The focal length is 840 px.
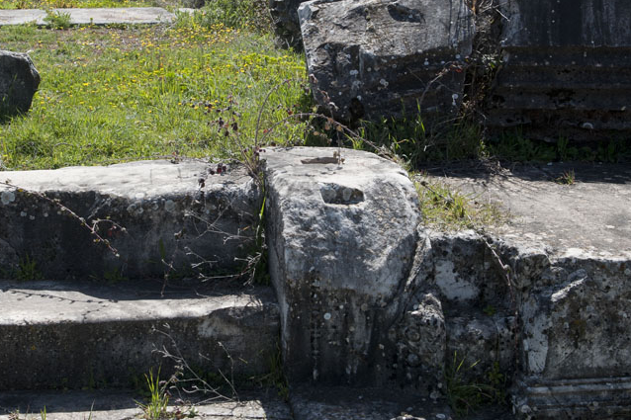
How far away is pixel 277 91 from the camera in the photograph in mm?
4757

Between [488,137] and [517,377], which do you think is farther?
[488,137]

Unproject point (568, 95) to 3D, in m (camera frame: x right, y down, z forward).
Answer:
(1.18, -0.54, 4.08)

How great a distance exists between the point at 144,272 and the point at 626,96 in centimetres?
237

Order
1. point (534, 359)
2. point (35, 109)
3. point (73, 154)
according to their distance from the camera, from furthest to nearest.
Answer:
point (35, 109)
point (73, 154)
point (534, 359)

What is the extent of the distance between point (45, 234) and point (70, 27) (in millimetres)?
4902

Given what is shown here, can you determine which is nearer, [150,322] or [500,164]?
[150,322]

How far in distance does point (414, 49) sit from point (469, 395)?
5.36 ft

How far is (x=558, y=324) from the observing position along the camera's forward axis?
9.81 feet

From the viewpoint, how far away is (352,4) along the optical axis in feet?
13.8

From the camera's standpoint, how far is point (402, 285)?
305 cm

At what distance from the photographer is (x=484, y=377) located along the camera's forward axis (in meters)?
3.12

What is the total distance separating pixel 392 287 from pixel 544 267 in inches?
20.4

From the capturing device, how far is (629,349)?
3.04m

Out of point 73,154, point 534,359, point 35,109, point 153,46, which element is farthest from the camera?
point 153,46

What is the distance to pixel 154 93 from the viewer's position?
5120 millimetres

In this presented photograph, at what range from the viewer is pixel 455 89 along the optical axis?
13.0 feet

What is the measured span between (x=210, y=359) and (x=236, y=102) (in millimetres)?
1837

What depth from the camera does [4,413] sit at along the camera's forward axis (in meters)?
2.87

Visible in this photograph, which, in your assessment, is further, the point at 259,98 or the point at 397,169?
the point at 259,98

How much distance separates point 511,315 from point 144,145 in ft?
6.32

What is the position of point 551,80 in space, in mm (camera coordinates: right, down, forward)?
(1099, -611, 4047)

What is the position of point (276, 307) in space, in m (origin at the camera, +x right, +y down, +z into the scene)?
(-0.15, 0.36, 3.14)
